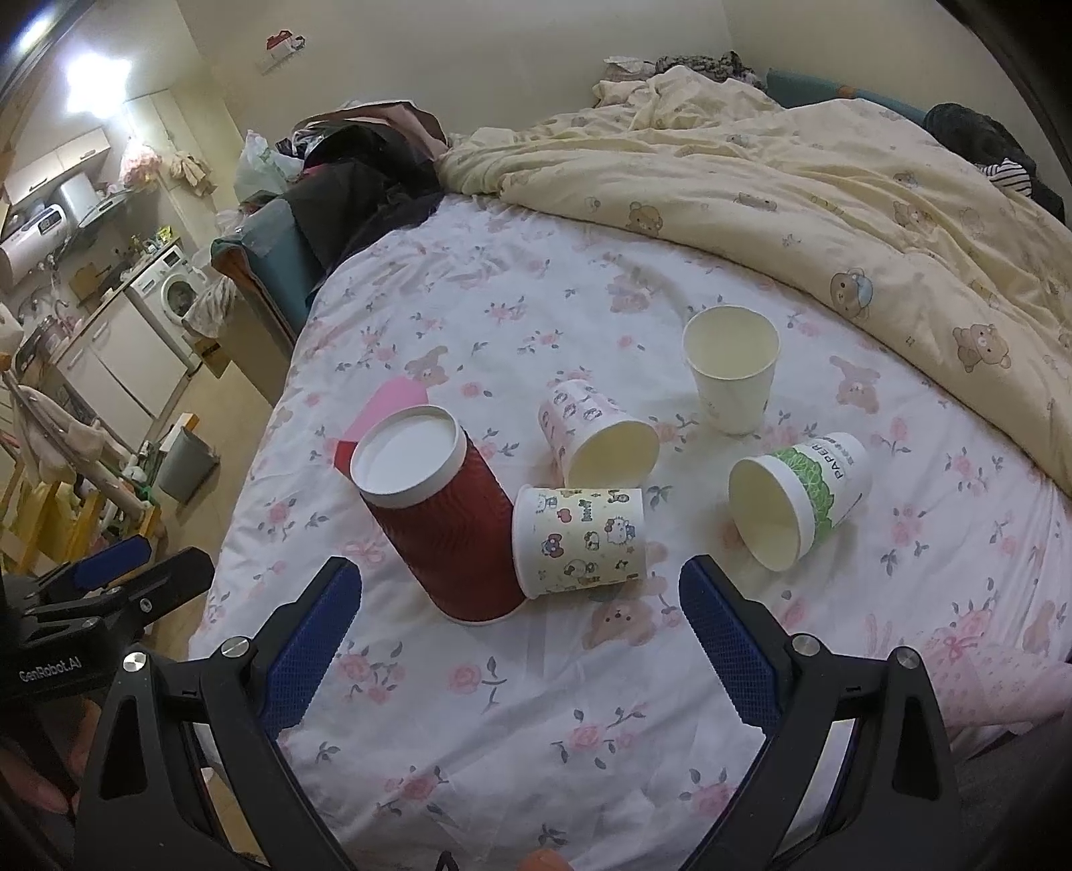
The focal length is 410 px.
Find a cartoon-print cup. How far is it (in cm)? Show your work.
Position in the image: (580, 540)
Edge pixels: (512, 543), (645, 536)
Apparent size = √((645 - 512)² + (543 - 536)²) = 133 px
Real size ≈ 7.2 cm
Distance from the camera = focal length × real size / apparent size = 410 × 7.2 / 133 = 22.2 cm
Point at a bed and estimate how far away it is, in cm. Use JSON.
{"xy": [537, 704], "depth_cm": 20.4}
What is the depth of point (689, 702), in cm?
17.7
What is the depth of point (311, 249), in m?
0.633
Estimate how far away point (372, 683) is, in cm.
23.2
